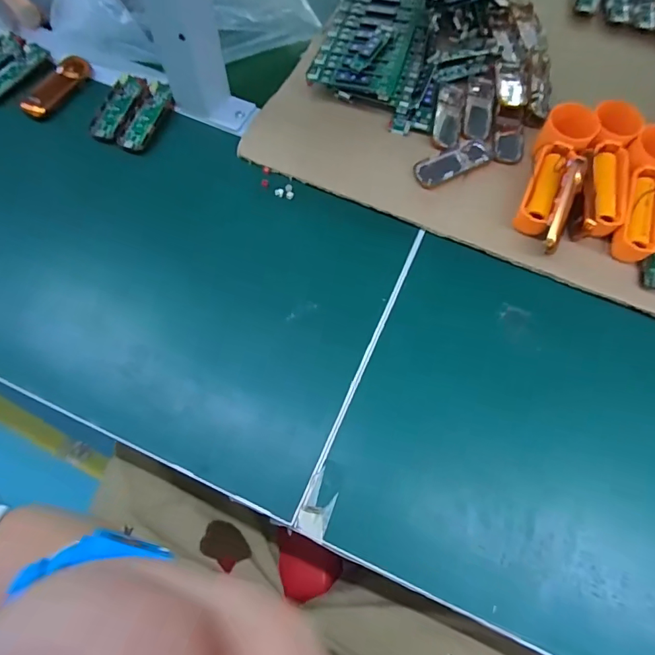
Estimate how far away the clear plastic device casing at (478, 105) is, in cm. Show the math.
Endpoints: (482, 76), (475, 140)
Physical size: about 6.6 cm
Apparent size = sqrt((482 - 475)^2 + (140 - 76)^2) = 64 px
Focal length: about 440 px
Depth = focal length * physical size / apparent size = 440 * 6.6 / 64 = 45.4 cm
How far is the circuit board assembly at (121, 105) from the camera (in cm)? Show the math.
Endpoints: (135, 77), (97, 140)
Physical size: about 7.4 cm
Apparent size = sqrt((135 - 97)^2 + (140 - 77)^2) = 74 px
Depth = focal length * physical size / apparent size = 440 * 7.4 / 74 = 44.0 cm
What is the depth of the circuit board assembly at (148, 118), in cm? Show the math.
Endpoints: (167, 85), (128, 152)
Physical size: about 7.6 cm
Apparent size = sqrt((167 - 128)^2 + (152 - 85)^2) = 78 px
Depth = focal length * physical size / apparent size = 440 * 7.6 / 78 = 42.9 cm
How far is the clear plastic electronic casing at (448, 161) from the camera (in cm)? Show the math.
Endpoints: (415, 180), (491, 147)
Physical size: about 7.9 cm
Apparent size = sqrt((491 - 415)^2 + (180 - 147)^2) = 83 px
Depth = focal length * physical size / apparent size = 440 * 7.9 / 83 = 41.9 cm
